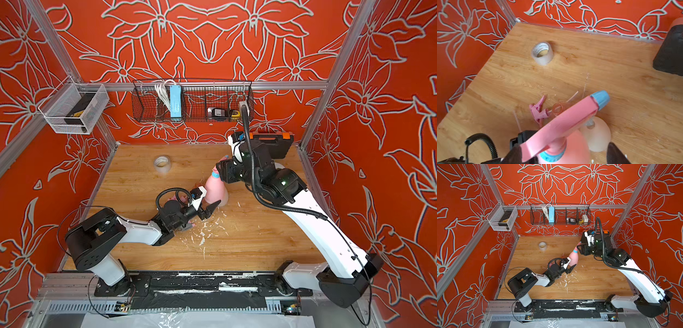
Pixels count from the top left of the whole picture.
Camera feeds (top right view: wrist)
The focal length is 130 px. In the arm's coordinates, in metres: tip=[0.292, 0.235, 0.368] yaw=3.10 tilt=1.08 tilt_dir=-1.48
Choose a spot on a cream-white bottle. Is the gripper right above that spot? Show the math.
Cream-white bottle: at (597, 135)
Going straight down, the gripper lands at: (587, 163)
Gap right in the picture ~ 0.018 m
Gap up in the picture ~ 0.055 m
Picture right, in the arm's axes = (cos(yaw), sin(yaw)) = (cos(3.10), sin(3.10)) = (-0.999, 0.042)
Picture up, in the arm's axes = (-sin(yaw), cos(yaw)) = (-0.042, -0.999)
Move = gap right * picture right + gap up * picture up = 0.018 * (-0.999, 0.042) + 0.055 * (-0.042, -0.999) = (-0.020, -0.054) m
New position = tip + move = (0.292, 0.235) + (-0.020, -0.054) = (0.272, 0.181) m
Length of the move = sqrt((-0.020)**2 + (-0.054)**2) = 0.058 m
Lined up (within 0.02 m)? 0.058 >= 0.02, so no
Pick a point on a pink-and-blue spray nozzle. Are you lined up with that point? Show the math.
Pink-and-blue spray nozzle: at (570, 118)
Going straight down, the gripper lands at: (587, 163)
Gap right in the picture ~ 0.002 m
Gap up in the picture ~ 0.023 m
Picture right, in the arm's axes = (cos(yaw), sin(yaw)) = (cos(3.10), sin(3.10)) = (-0.999, 0.042)
Picture up, in the arm's axes = (-sin(yaw), cos(yaw)) = (-0.042, -0.999)
Move = gap right * picture right + gap up * picture up = 0.002 * (-0.999, 0.042) + 0.023 * (-0.042, -0.999) = (-0.003, -0.023) m
New position = tip + move = (0.292, 0.235) + (-0.003, -0.023) = (0.289, 0.212) m
Length of the move = sqrt((-0.003)**2 + (-0.023)**2) = 0.023 m
Lined up (within 0.02 m)? 0.023 >= 0.02, so no
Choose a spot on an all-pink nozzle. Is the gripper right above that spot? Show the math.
All-pink nozzle: at (537, 112)
Going straight down, the gripper lands at: (587, 163)
Gap right in the picture ~ -0.186 m
Gap up in the picture ~ 0.157 m
Picture right, in the arm's axes = (cos(yaw), sin(yaw)) = (cos(3.10), sin(3.10)) = (-0.999, 0.042)
Picture up, in the arm's axes = (-sin(yaw), cos(yaw)) = (-0.042, -0.999)
Move = gap right * picture right + gap up * picture up = -0.186 * (-0.999, 0.042) + 0.157 * (-0.042, -0.999) = (0.179, -0.165) m
New position = tip + move = (0.292, 0.235) + (0.179, -0.165) = (0.471, 0.070) m
Length of the move = sqrt(0.179**2 + (-0.165)**2) = 0.243 m
Lined up (within 0.02 m)? 0.243 >= 0.02, so no
